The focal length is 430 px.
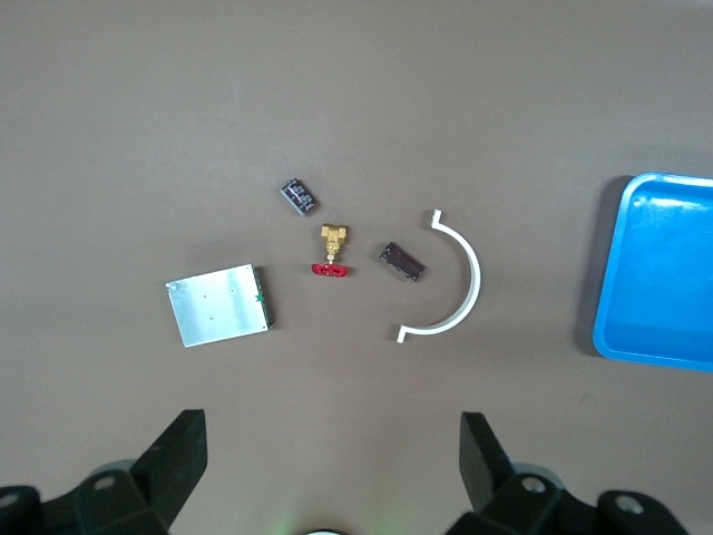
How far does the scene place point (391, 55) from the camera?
0.593 m

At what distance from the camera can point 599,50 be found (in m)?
0.580

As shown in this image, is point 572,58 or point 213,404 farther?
point 213,404

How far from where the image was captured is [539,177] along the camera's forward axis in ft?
1.995

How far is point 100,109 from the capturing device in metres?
0.621

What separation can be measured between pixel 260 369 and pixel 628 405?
1.857 feet

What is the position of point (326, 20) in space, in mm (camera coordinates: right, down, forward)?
(-46, -346, 590)

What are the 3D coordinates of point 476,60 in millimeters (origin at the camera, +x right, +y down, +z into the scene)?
(160, -290, 589)

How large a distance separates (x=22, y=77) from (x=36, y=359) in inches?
16.73

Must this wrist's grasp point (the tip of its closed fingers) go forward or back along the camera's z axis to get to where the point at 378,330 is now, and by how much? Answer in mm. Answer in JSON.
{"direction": "forward", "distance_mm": 487}

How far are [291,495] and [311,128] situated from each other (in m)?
0.574

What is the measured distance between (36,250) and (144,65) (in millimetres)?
325

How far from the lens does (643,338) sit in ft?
2.062

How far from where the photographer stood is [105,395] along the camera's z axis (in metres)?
0.685

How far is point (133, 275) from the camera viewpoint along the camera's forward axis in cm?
65.5

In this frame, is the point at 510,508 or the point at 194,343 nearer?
the point at 510,508

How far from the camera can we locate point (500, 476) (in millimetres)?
114

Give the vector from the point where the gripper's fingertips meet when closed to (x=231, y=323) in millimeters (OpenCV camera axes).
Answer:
(-175, 12, 455)

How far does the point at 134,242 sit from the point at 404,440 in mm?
515

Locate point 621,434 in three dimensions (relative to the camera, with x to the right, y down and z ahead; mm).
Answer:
(401, 249, 658)

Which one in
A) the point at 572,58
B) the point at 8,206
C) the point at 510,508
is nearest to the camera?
the point at 510,508

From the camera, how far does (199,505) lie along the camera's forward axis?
2.316 ft

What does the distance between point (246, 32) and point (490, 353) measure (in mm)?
580

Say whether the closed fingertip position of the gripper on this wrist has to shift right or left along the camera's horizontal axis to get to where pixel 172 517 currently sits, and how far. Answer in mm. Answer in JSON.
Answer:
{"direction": "left", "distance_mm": 46}

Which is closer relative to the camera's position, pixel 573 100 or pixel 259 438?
pixel 573 100

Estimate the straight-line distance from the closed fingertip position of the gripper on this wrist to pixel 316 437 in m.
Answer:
0.555

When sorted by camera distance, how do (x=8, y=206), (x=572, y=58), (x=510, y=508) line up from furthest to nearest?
(x=8, y=206)
(x=572, y=58)
(x=510, y=508)
